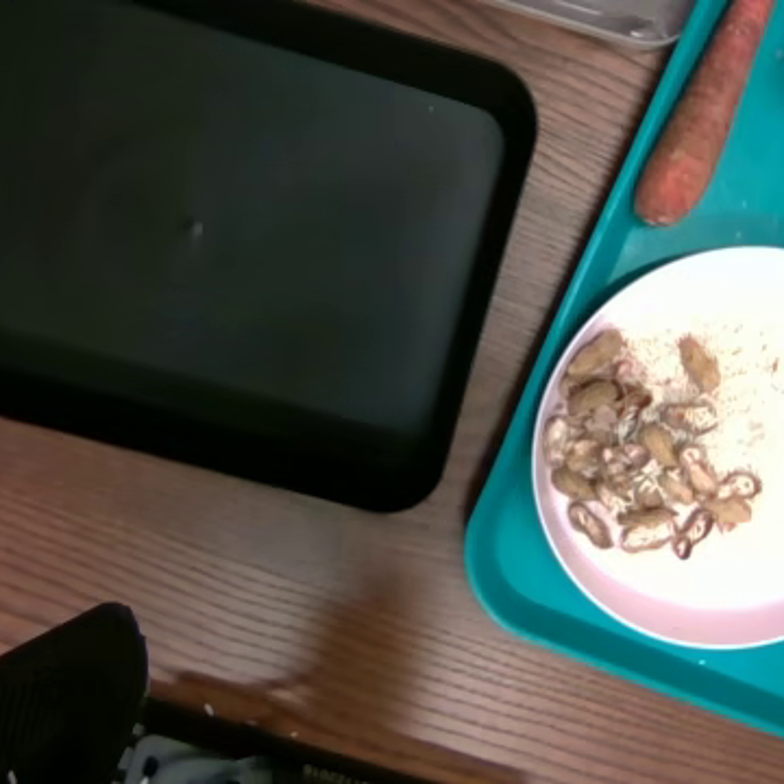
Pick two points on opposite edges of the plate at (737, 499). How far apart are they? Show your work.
True size ≈ 19.0 cm
Edges: (737, 249), (737, 647)
Apparent size = 647 - 249 = 398 px
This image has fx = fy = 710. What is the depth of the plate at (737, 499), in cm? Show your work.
Distance = focal length × true size / apparent size = 710 × 19.0 / 398 = 33.9 cm
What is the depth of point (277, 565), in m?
0.34
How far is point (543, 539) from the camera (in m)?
0.34
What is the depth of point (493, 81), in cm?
28.3
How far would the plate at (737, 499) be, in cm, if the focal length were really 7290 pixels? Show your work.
Distance = focal length × true size / apparent size = 7290 × 19.0 / 398 = 348.0 cm
